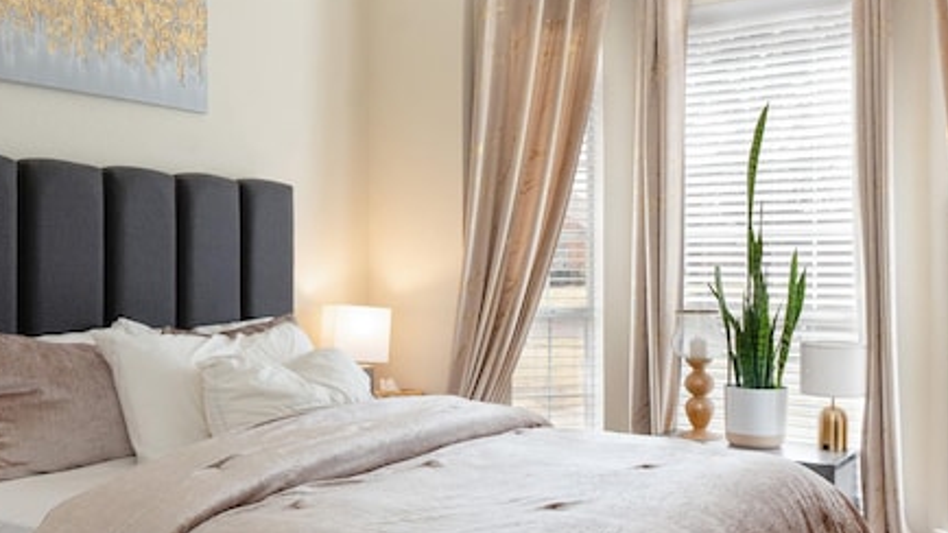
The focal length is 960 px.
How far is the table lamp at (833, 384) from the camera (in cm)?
338.7
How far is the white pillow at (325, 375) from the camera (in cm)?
301.6
